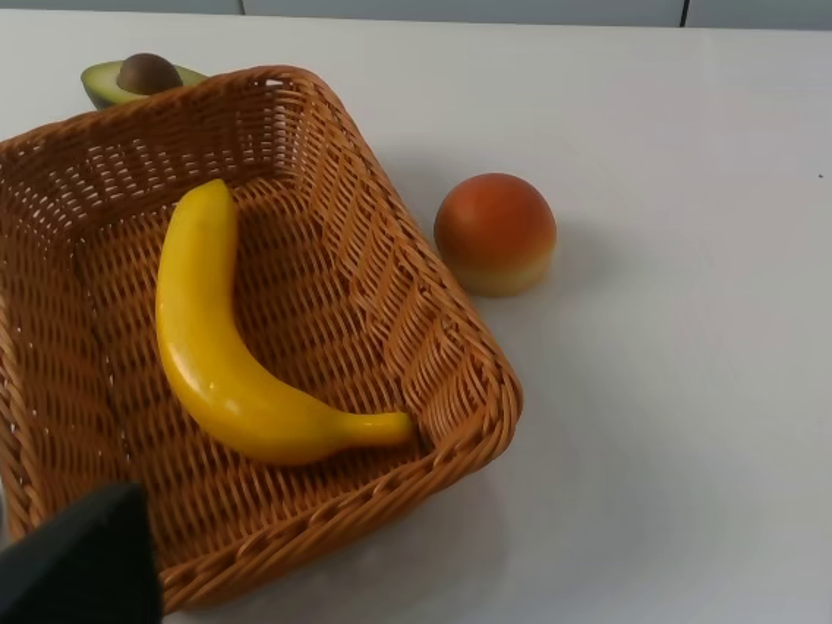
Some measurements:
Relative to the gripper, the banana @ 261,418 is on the left.
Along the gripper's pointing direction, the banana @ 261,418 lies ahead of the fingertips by 0.240 m.
